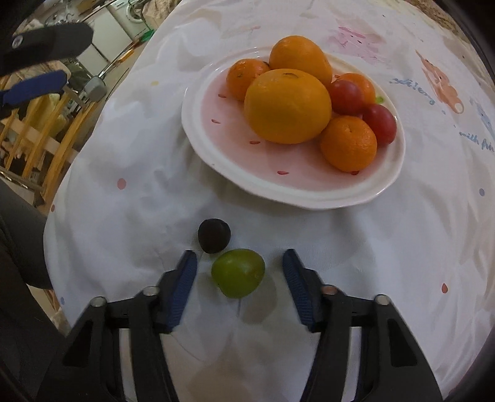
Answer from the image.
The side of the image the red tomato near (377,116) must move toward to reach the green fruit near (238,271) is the left.
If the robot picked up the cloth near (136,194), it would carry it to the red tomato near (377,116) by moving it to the right in the frame.
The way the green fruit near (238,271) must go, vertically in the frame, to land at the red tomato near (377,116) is up.
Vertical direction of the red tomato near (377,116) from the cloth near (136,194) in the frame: up
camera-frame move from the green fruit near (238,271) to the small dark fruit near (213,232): 16 millimeters left, 21 millimeters up and 17 millimeters forward
